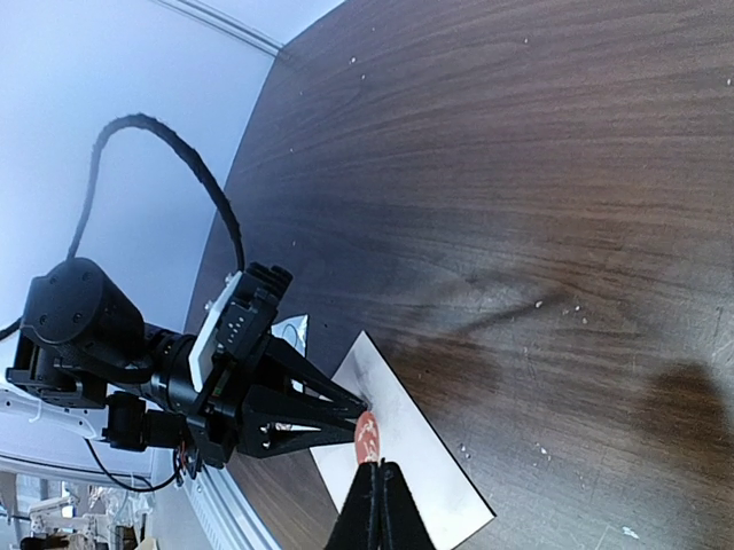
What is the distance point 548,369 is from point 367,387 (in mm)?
135

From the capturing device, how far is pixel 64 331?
167 millimetres

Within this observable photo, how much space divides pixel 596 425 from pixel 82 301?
274 millimetres

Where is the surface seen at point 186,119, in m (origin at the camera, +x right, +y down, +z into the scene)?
(-0.376, -0.309, 0.683)

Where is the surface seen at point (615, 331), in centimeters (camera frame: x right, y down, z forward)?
(11.3, 2.7, 15.5)

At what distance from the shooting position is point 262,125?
2.059 ft

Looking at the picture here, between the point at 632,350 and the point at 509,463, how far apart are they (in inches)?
3.32

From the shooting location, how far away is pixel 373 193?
1.064ft

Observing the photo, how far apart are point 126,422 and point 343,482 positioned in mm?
399

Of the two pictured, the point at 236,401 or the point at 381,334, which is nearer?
the point at 236,401

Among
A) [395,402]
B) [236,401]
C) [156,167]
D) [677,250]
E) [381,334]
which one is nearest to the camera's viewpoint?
[677,250]

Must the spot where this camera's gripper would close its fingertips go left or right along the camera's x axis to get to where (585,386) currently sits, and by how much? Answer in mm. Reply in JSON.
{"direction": "right", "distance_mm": 99}

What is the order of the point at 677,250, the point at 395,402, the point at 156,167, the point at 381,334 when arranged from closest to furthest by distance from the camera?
1. the point at 677,250
2. the point at 395,402
3. the point at 381,334
4. the point at 156,167

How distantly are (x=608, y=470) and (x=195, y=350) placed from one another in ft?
0.728

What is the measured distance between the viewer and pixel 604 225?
171mm

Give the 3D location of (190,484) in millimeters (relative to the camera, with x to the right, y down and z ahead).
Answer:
(-281, 327, 496)

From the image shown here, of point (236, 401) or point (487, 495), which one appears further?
point (236, 401)

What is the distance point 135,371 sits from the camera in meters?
0.225

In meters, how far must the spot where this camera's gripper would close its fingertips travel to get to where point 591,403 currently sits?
0.119

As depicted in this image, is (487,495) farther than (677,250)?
Yes

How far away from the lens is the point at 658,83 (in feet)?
0.509

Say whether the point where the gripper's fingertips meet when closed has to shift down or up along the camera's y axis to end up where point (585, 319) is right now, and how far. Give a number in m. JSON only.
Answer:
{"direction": "up", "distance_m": 0.032}

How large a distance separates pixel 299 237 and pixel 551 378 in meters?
0.296

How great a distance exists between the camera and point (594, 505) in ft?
0.448

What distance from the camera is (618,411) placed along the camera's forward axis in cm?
14.4

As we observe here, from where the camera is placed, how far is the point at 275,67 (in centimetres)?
69.3

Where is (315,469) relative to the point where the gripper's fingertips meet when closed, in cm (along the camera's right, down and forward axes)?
(-4.8, 10.7, 19.8)
